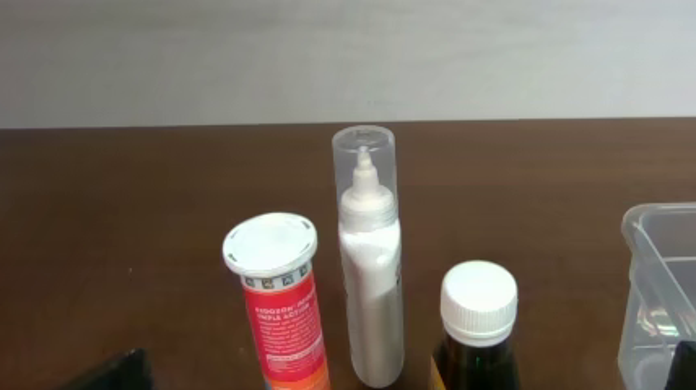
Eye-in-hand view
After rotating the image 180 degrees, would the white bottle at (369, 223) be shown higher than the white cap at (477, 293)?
no
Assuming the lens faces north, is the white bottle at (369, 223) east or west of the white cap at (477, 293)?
west
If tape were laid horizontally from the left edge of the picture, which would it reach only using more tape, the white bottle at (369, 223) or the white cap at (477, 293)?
the white cap
